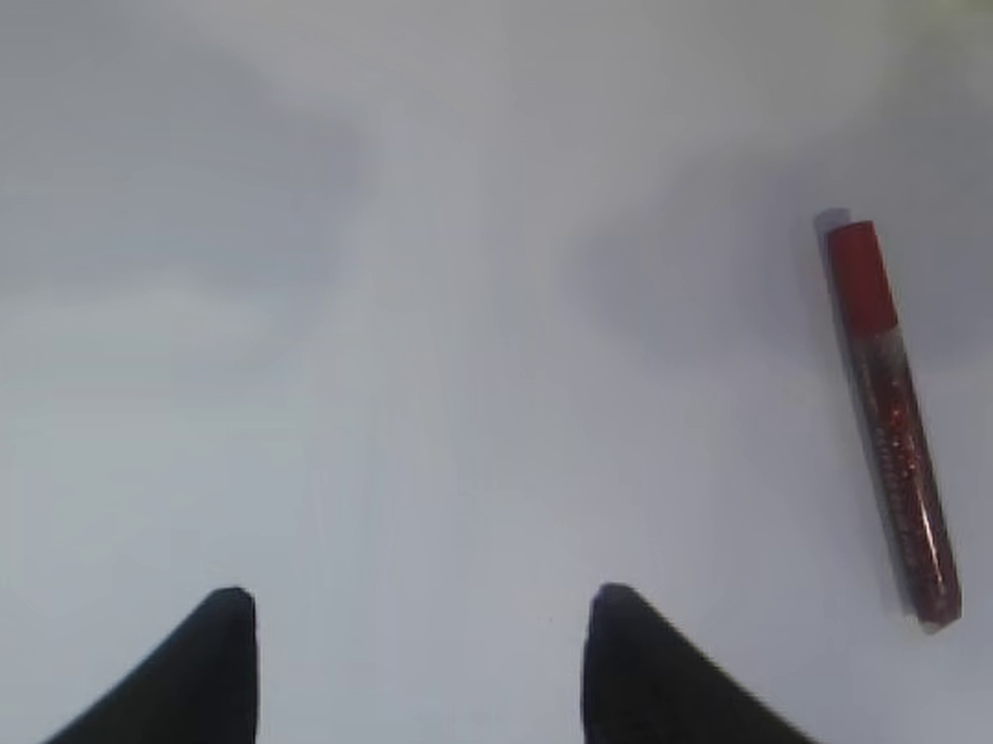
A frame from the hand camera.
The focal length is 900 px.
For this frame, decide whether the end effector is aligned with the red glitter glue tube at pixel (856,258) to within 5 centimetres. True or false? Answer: False
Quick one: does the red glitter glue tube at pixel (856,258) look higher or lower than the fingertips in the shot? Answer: Higher
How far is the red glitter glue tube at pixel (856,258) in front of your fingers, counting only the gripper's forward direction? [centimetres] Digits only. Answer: 16.2
